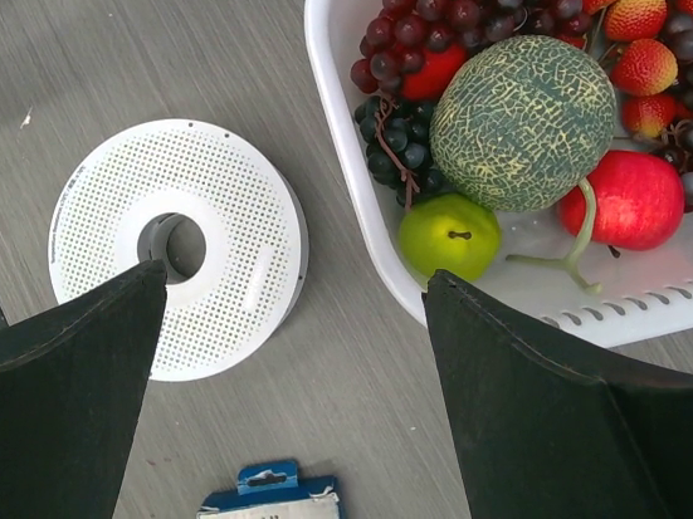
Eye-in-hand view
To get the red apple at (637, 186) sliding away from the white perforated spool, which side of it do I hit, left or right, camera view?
Left.

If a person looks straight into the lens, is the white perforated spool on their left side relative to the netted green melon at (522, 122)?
No.

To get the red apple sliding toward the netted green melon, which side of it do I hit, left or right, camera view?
Right.

